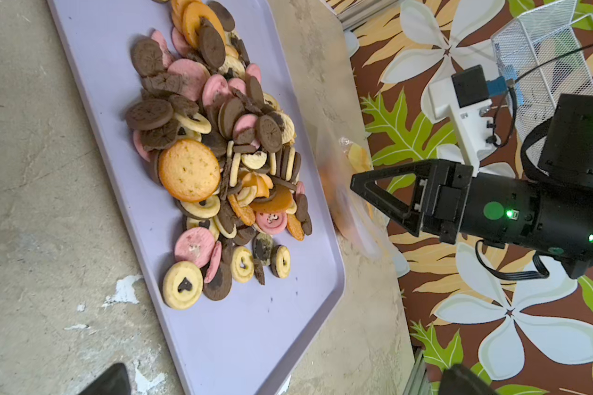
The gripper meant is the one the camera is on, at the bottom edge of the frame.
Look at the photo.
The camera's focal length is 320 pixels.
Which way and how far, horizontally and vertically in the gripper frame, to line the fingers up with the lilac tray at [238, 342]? 4 centimeters to the left, 12 centimeters down
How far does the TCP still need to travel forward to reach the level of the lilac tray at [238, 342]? roughly 12 centimeters
